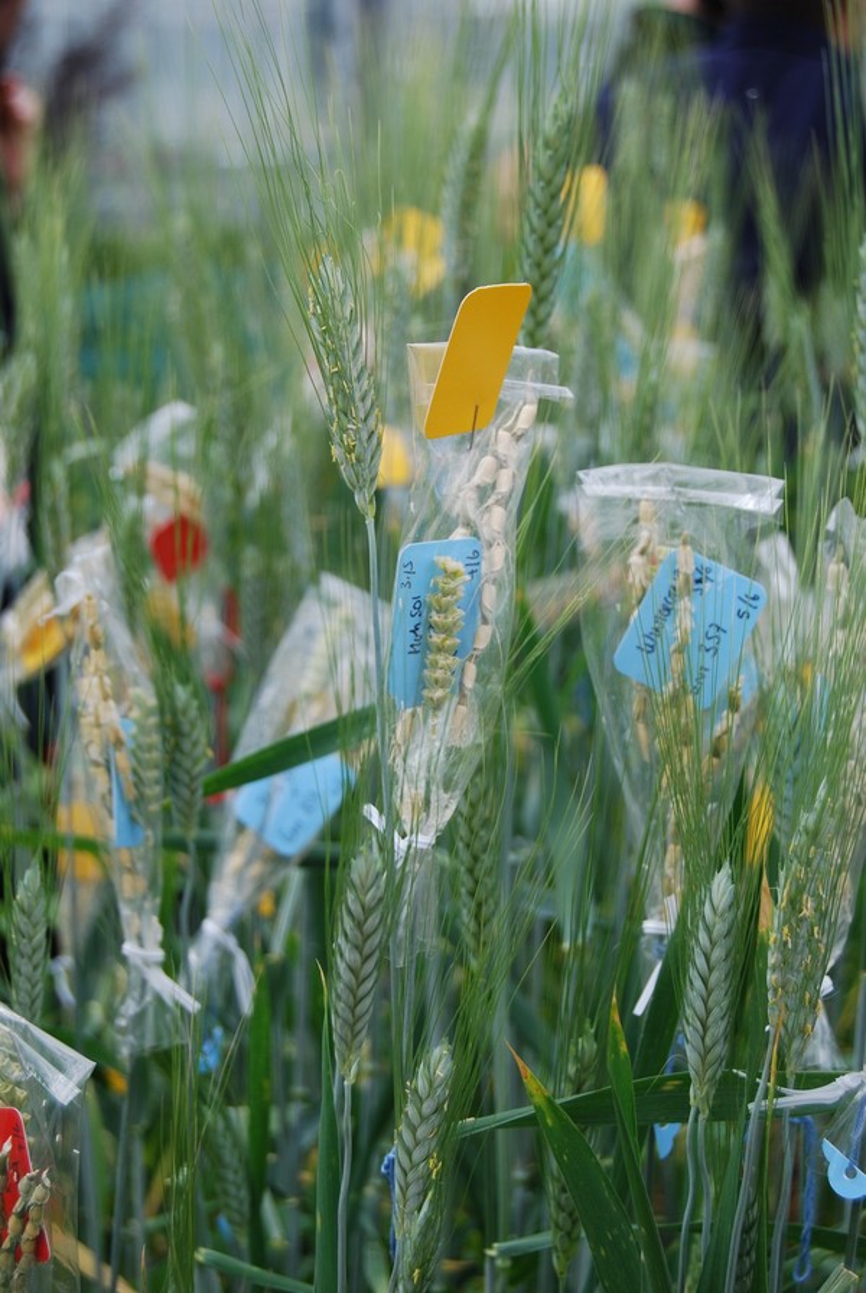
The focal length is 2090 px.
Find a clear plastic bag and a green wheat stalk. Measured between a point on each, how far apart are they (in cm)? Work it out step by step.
Clear plastic bag: pixel (671, 650), depth ≈ 79.1 cm
Green wheat stalk: pixel (706, 1035), depth ≈ 73.3 cm
Difference across the image ≈ 13.5 cm
Depth difference = 79.1 − 73.3 = 5.8 cm
Straight-line distance = √(difference across the image² + depth difference²) = √(13.5² + 5.8²) = 14.7 cm
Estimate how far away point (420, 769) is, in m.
0.757
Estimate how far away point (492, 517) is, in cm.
77.6
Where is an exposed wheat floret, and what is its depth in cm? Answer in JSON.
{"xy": [347, 383], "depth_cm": 73.6}
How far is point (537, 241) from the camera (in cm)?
89.7
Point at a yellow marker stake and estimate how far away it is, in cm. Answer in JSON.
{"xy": [477, 360], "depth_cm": 76.1}
